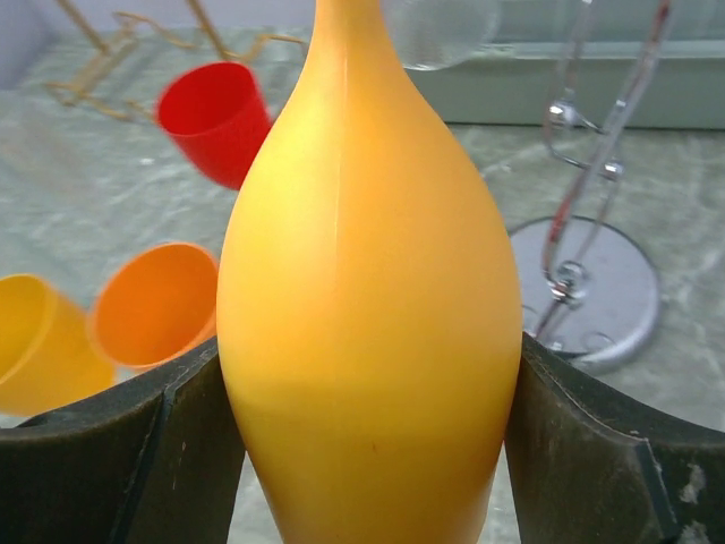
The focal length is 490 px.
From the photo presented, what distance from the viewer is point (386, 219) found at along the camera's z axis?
8.1 centimetres

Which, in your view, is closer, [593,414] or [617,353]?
[593,414]

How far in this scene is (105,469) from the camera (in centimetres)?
7.1

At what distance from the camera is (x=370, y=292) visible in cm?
8.1

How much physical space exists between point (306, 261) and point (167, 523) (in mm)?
53

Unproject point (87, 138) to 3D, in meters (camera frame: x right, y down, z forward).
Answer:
(-0.368, -0.179, 0.683)

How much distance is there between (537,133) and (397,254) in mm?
489

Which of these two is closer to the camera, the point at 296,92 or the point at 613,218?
the point at 296,92

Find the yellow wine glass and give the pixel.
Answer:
(373, 283)

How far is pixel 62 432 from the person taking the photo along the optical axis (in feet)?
0.219

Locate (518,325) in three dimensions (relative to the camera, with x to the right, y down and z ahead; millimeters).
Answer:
(33, 11, 101)

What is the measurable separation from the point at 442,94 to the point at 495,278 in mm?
448

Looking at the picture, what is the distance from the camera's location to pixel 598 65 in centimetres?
41.2

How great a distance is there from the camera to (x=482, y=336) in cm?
8.9

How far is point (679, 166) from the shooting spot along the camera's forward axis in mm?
452

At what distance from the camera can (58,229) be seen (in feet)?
1.985

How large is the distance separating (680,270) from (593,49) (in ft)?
0.667

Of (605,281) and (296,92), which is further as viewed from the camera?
(605,281)
